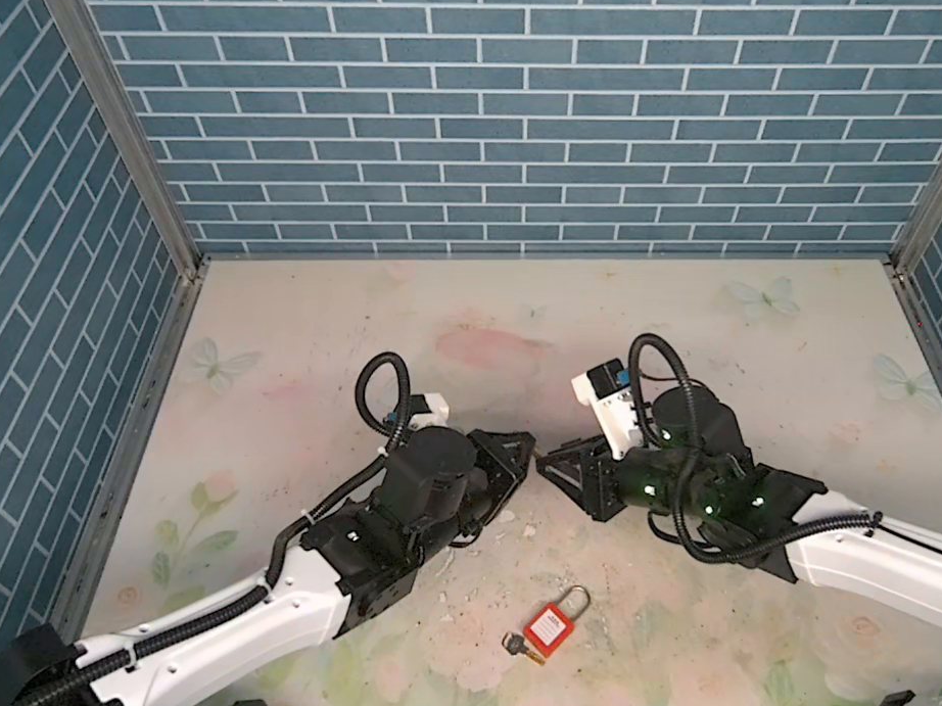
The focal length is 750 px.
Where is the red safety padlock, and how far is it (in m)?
(547, 632), 0.838 m
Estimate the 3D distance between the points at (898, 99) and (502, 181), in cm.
57.5
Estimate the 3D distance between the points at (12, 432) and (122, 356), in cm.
25.3
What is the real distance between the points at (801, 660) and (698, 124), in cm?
70.4
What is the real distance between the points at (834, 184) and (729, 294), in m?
0.230
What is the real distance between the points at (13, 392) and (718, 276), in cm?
98.7
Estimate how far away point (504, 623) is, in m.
0.866
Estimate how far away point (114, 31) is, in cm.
96.6
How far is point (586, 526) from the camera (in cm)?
94.1
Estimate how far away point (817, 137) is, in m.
1.095
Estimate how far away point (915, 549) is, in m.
0.527
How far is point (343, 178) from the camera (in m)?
1.149
